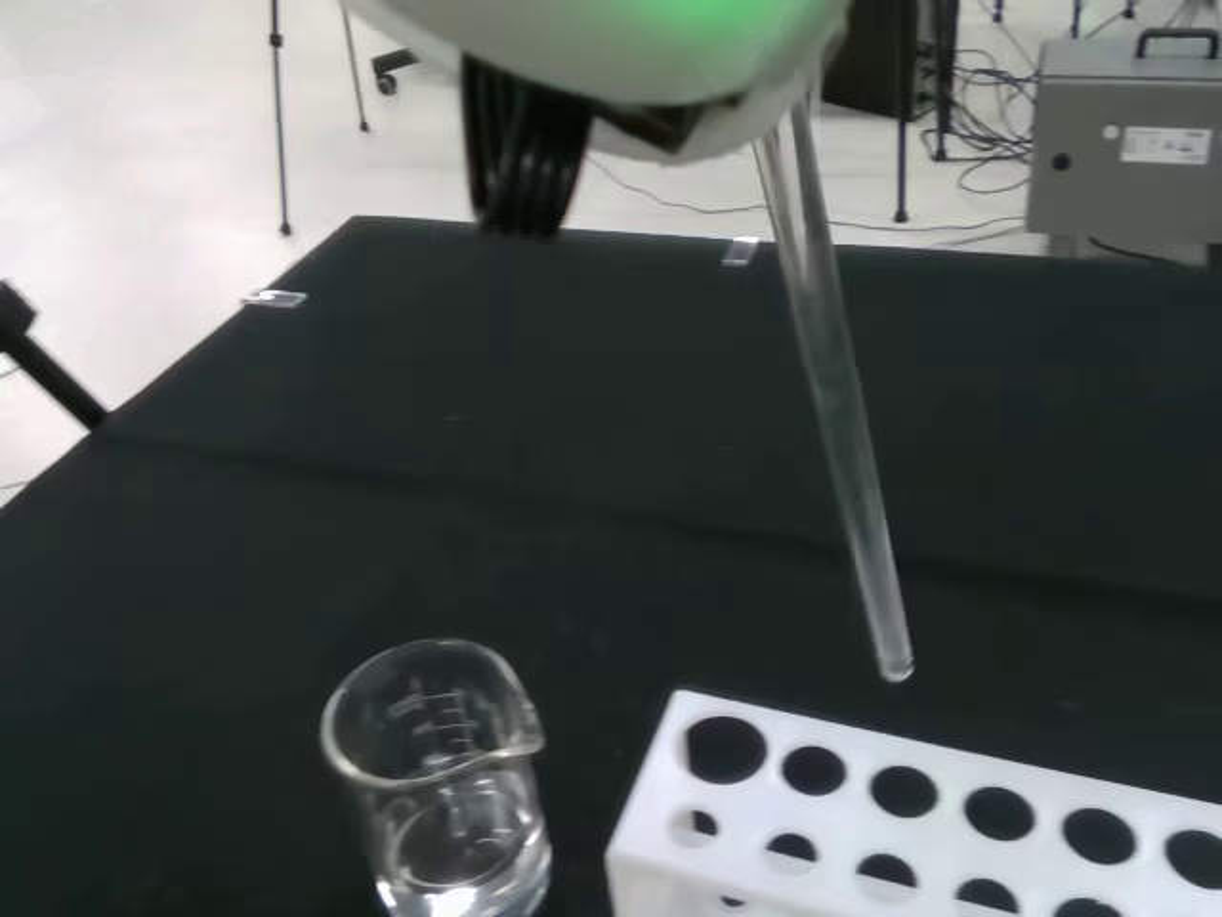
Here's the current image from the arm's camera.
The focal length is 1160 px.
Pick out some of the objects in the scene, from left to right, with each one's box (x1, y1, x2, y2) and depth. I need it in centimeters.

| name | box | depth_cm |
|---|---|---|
| glass beaker | [321, 640, 552, 917] | 45.7 |
| black tripod | [894, 0, 959, 224] | 292.3 |
| gray metal box | [1027, 31, 1222, 243] | 216.8 |

